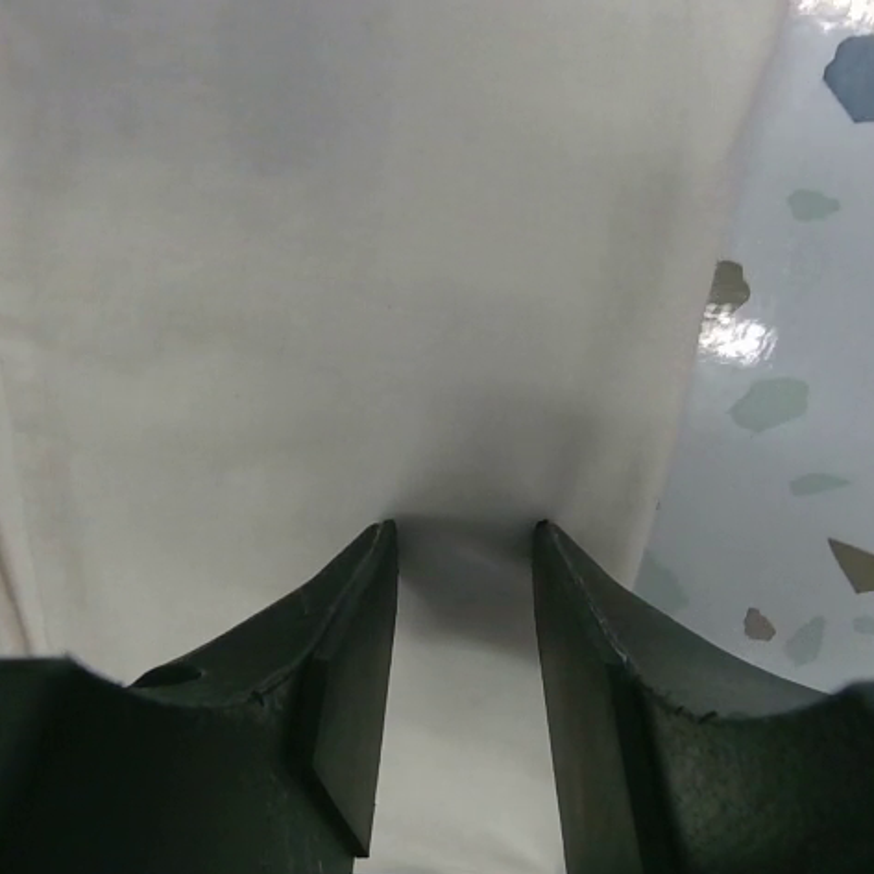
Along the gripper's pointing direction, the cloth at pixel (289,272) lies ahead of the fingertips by 0.025 meters.
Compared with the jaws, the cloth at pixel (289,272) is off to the left.
